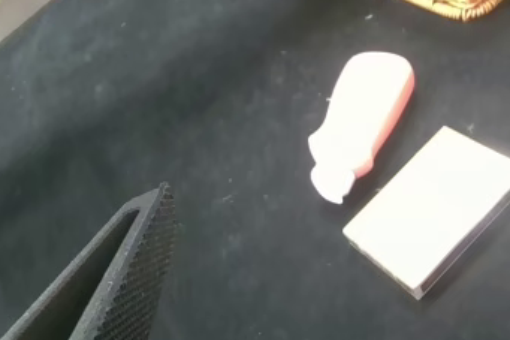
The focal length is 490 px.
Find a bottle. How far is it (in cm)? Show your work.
Pixel: (376, 80)
Endpoints: (327, 110), (385, 139)
Apparent span = sqrt((385 - 327)**2 + (139 - 110)**2) = 65 px
True span ~ 4.7 cm
Distance = focal length * true span / apparent span = 490 * 4.7 / 65 = 35.4 cm
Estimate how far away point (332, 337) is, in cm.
29.1
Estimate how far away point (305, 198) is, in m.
0.35
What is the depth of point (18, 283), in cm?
42.1
